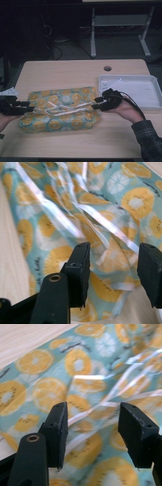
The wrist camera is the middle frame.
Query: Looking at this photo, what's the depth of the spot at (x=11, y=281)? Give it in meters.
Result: 0.217
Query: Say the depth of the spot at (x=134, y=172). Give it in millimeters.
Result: 219
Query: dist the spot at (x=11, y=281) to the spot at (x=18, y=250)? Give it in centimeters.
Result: 4.7
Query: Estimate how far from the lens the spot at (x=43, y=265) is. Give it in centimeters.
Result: 13.8
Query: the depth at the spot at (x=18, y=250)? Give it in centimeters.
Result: 23.9
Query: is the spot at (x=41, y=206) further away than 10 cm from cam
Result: Yes
